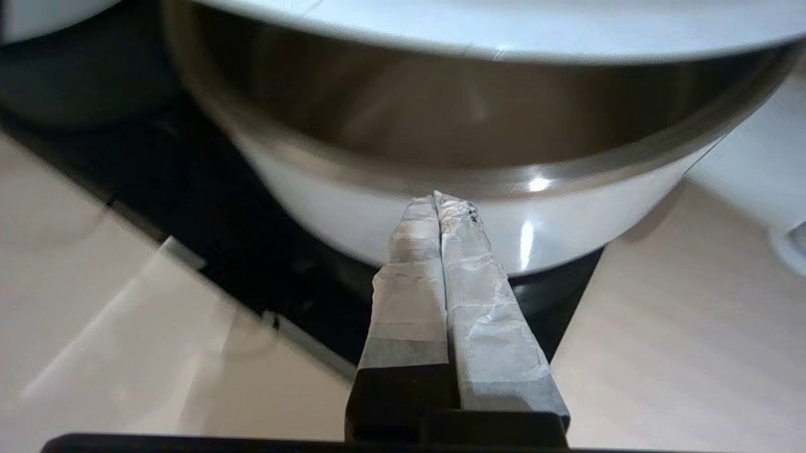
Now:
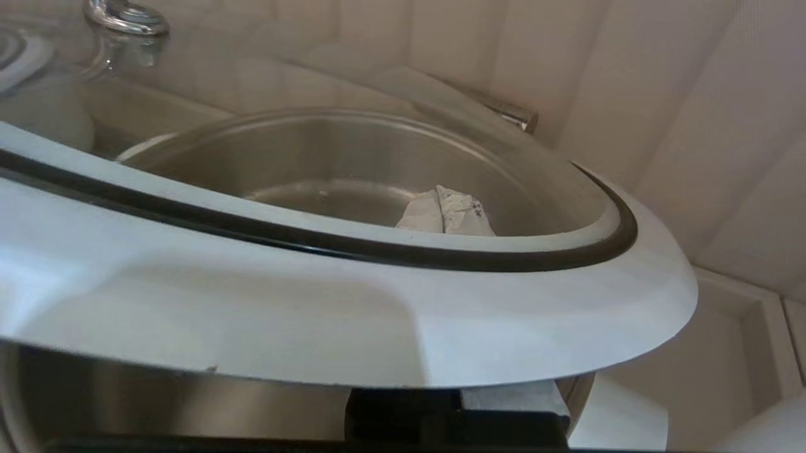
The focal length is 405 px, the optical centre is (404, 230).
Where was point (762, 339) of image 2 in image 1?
out of view
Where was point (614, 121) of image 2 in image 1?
out of view
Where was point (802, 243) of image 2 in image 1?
out of view
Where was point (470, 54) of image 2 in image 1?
out of view
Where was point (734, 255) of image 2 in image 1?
out of view
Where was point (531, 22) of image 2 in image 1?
out of view
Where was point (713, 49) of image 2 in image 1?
out of view
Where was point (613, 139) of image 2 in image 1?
out of view
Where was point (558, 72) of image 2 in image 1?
out of view
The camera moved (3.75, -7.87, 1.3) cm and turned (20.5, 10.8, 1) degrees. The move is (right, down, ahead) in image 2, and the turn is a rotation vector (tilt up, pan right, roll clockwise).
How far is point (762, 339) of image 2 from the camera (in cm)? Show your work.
Match in image 1: out of view, so can't triangulate
Depth ≈ 32.3 cm
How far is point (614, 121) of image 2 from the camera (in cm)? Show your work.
Match in image 1: out of view, so can't triangulate
Depth ≈ 32.8 cm
